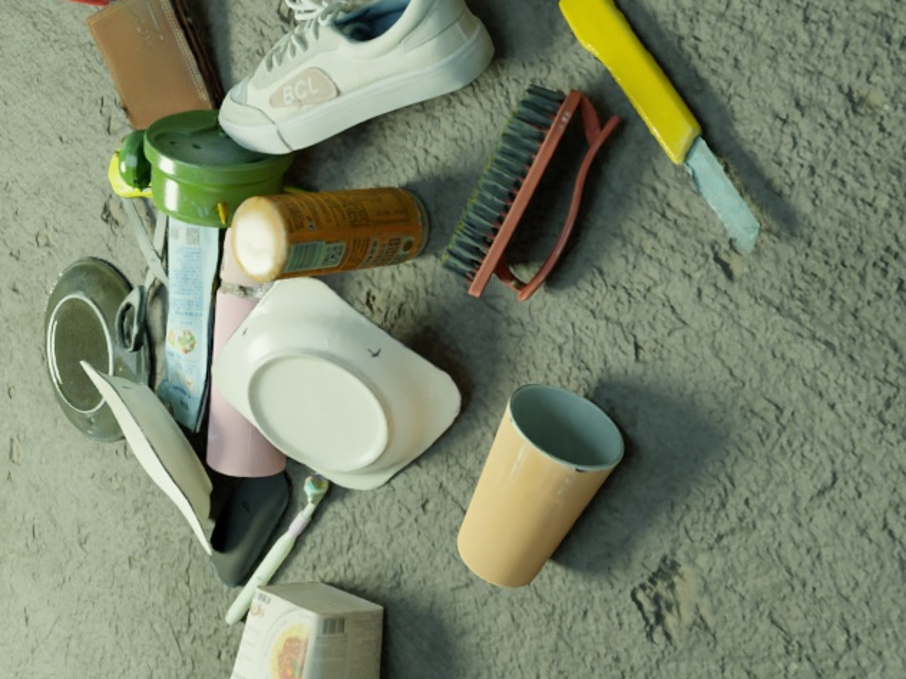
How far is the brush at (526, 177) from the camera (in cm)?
85.2
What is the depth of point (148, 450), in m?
1.105
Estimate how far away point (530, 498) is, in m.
0.821
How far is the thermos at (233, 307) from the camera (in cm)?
103.9
